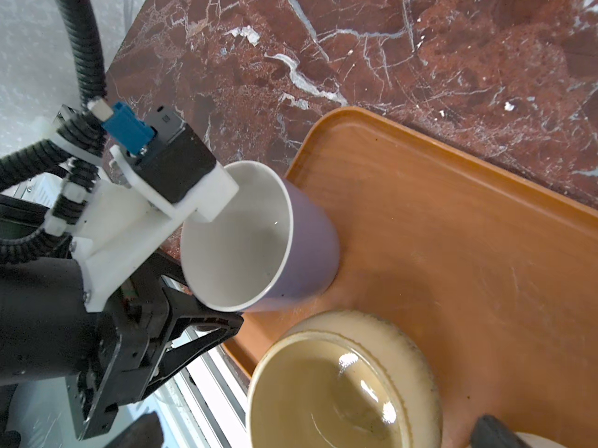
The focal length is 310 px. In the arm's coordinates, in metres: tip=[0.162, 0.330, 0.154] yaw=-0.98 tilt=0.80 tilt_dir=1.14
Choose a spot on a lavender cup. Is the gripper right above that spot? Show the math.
Lavender cup: pixel (308, 244)
Where the gripper would land: (405, 363)
Offset right in the image ≈ -0.041 m
Offset up in the image ≈ 0.071 m
Image right, in the arm's axes = (cos(yaw), sin(yaw)) = (cos(-0.98), sin(-0.98)) = (0.557, -0.830)
Image up, in the arm's axes = (-sin(yaw), cos(yaw)) = (0.830, 0.557)
Move = offset right × image right + offset up × image up = -0.041 × (0.557, -0.830) + 0.071 × (0.830, 0.557) = (0.036, 0.074) m
Target = tip + move = (0.162, 0.330) + (0.036, 0.074) = (0.198, 0.404) m
Length of the move = √(0.036² + 0.074²) = 0.082 m
Lined up (within 0.02 m)? 0.082 ≥ 0.02, so no
